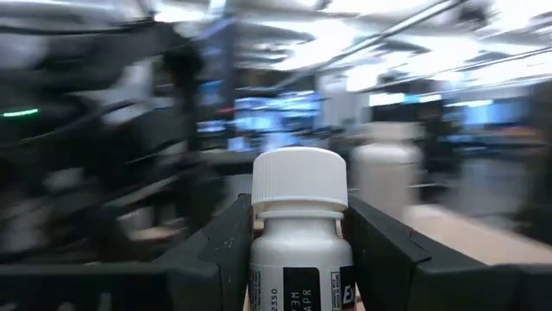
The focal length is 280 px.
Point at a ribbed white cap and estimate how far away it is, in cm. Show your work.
Position in the image: (299, 173)
Opposite edges: (253, 179), (346, 179)
Span in pixels = 346 - 253 = 93 px
Physical span ~ 3.1 cm
Depth = focal length * physical span / span in pixels = 280 * 3.1 / 93 = 9.3 cm
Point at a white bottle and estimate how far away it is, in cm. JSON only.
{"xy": [302, 275], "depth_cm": 7.6}
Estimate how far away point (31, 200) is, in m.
0.220
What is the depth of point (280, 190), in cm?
8.4
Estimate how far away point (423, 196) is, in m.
3.879
